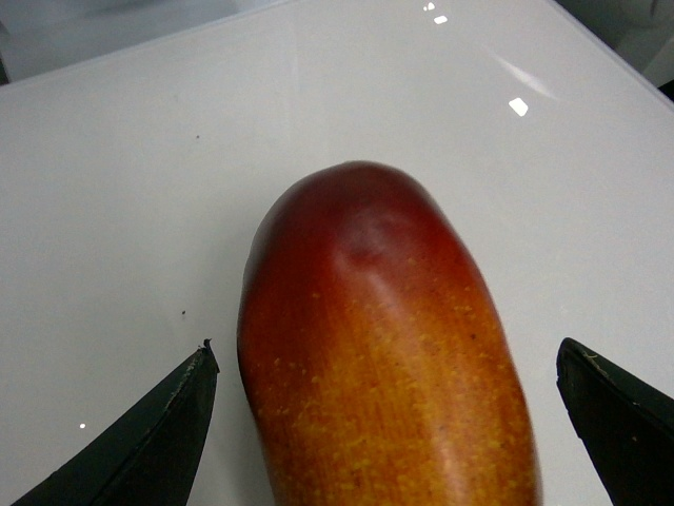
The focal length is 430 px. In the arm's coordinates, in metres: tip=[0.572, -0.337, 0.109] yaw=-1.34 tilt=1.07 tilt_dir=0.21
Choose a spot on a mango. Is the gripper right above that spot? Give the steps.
Mango: at (379, 359)
Going straight down, the gripper lands at: (383, 358)
Offset right in the picture ≈ -0.003 m
Offset up in the picture ≈ -0.008 m
Picture right, in the arm's axes = (cos(yaw), sin(yaw)) = (cos(-1.34), sin(-1.34)) = (0.229, -0.973)
Picture up, in the arm's axes = (-sin(yaw), cos(yaw)) = (0.973, 0.229)
Move = offset right · picture right + offset up · picture up = -0.003 · (0.229, -0.973) + (-0.008) · (0.973, 0.229) = (-0.008, 0.001) m
Goal = tip + move = (0.572, -0.337) + (-0.008, 0.001) = (0.564, -0.336) m
Length of the move = √((-0.008)² + 0.001²) = 0.008 m
Lined up (within 0.02 m)? 0.008 < 0.02, so yes
